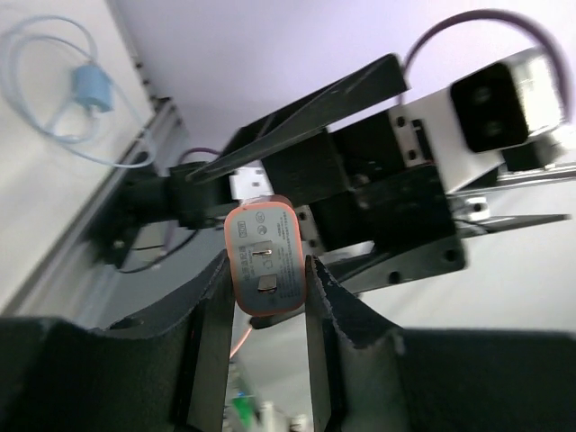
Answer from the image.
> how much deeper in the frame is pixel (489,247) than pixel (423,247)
78.4 cm behind.
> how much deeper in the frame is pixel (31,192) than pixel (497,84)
17.1 cm behind.
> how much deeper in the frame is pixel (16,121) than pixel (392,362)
30.4 cm behind.
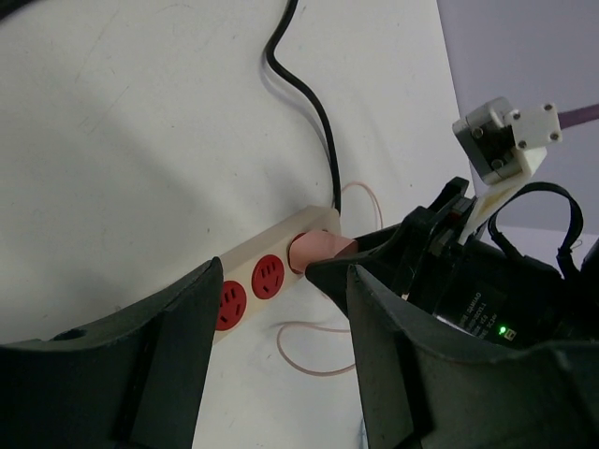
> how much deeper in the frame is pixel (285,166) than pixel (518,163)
15.6 cm behind.
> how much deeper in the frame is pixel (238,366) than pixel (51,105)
13.3 cm behind.
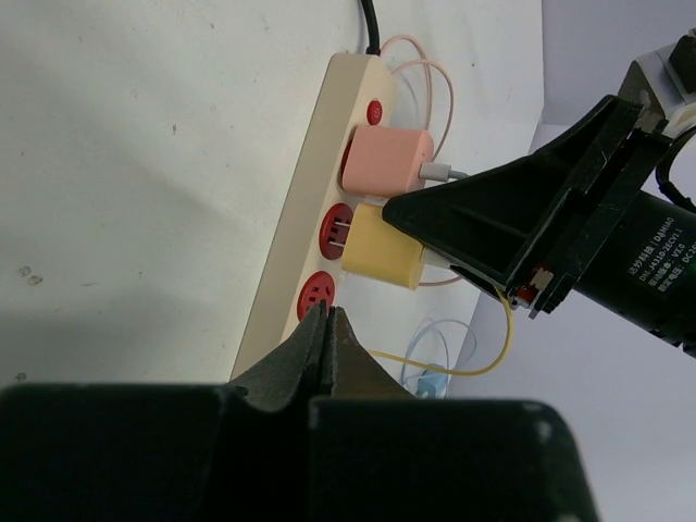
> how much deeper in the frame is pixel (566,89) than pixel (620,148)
62.2 cm behind.
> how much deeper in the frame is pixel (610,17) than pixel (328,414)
60.9 cm behind.
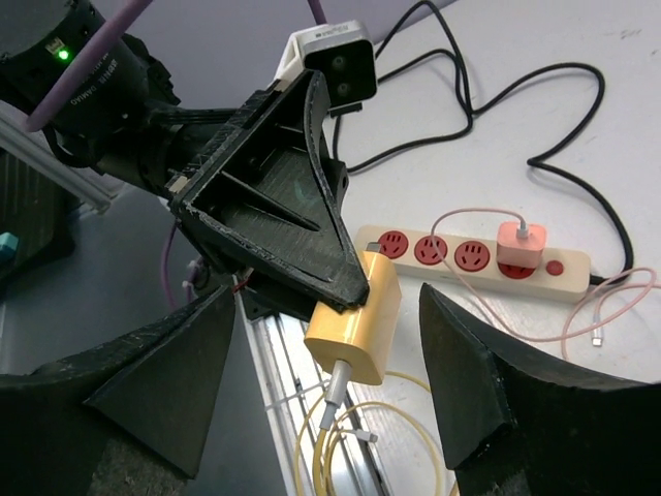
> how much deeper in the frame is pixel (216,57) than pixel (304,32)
40.7 cm behind.
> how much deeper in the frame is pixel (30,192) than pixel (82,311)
15.9 cm behind.
